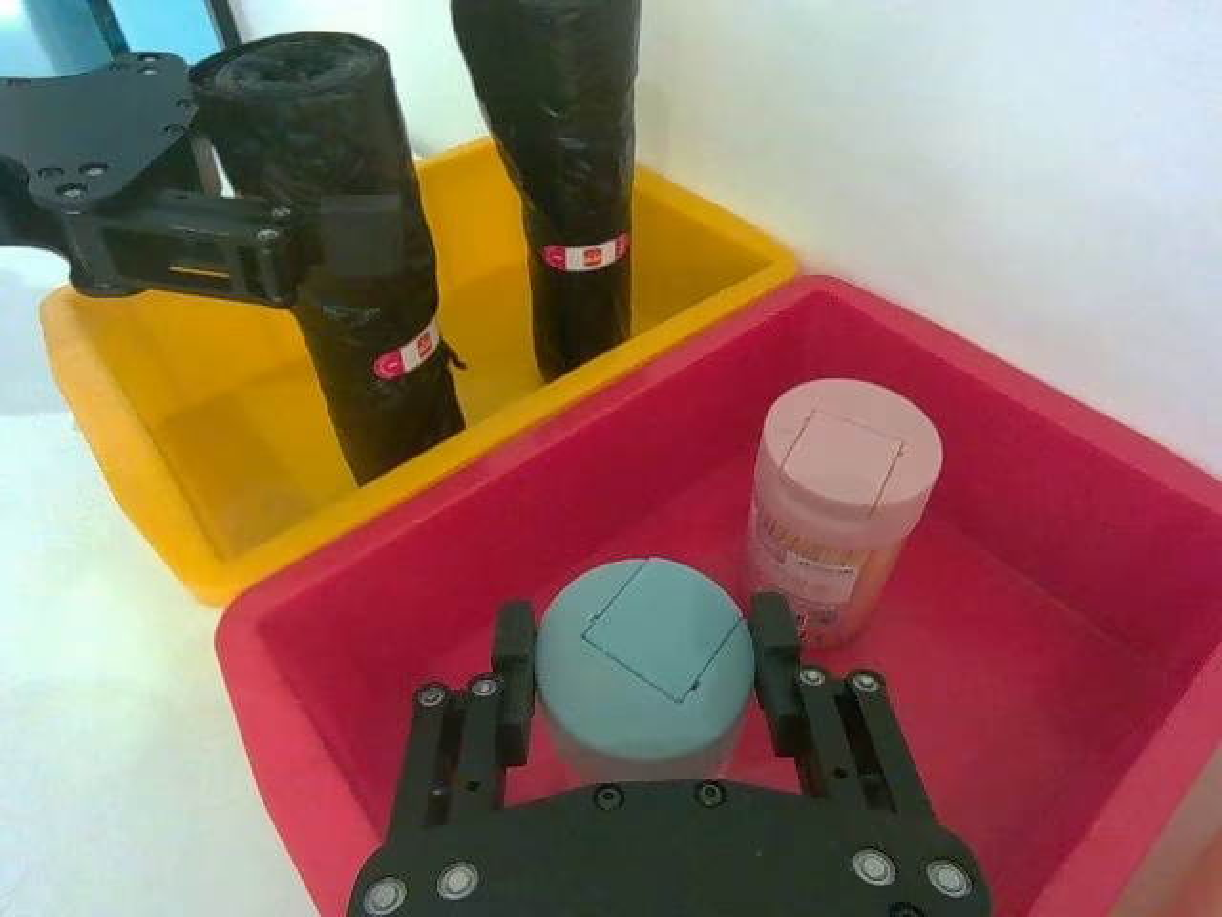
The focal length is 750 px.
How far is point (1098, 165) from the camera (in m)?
0.20
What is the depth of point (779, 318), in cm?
27.0
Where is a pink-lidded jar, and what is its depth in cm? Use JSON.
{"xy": [839, 497], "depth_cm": 19.4}
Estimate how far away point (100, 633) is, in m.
0.26
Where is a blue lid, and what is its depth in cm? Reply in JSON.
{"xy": [638, 658], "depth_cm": 15.2}
